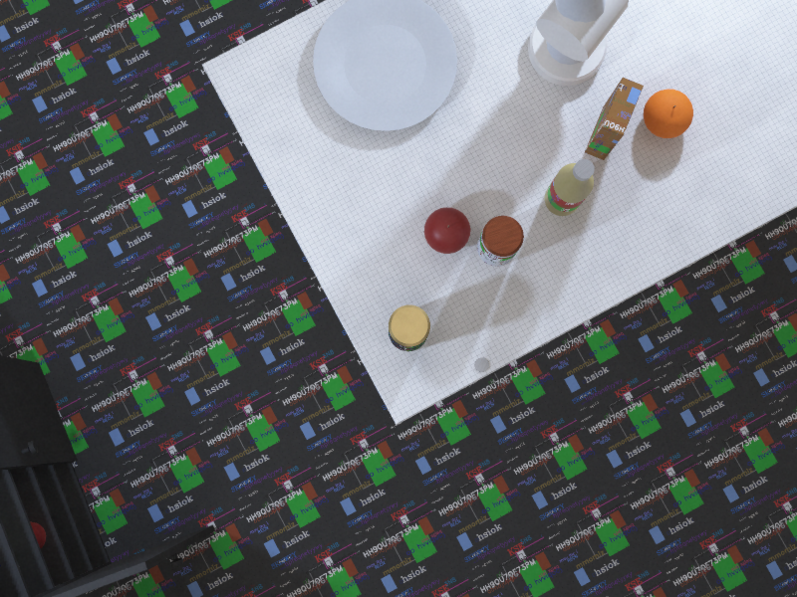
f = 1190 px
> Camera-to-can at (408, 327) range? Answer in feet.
6.1 ft
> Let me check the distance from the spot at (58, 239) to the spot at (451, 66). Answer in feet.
4.1 ft
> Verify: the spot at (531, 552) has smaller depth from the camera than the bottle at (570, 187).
No
